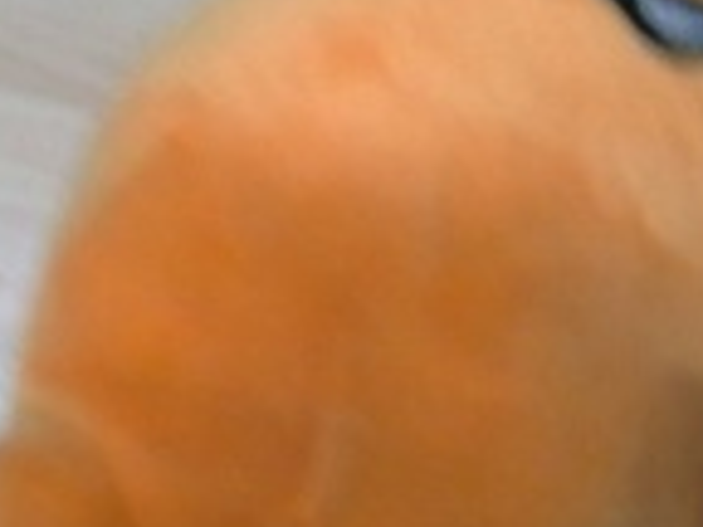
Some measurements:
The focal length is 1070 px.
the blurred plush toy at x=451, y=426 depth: 13.9 centimeters
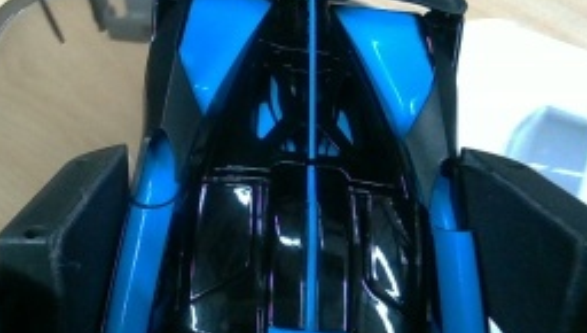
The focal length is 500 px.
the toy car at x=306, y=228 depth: 8.3 centimeters
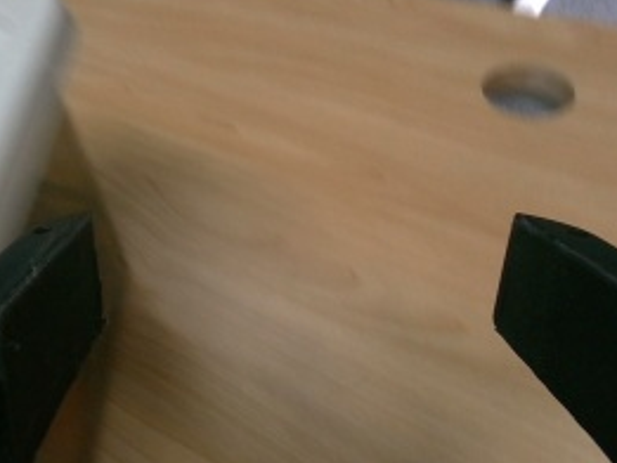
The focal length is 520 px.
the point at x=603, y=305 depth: 7.8 centimeters
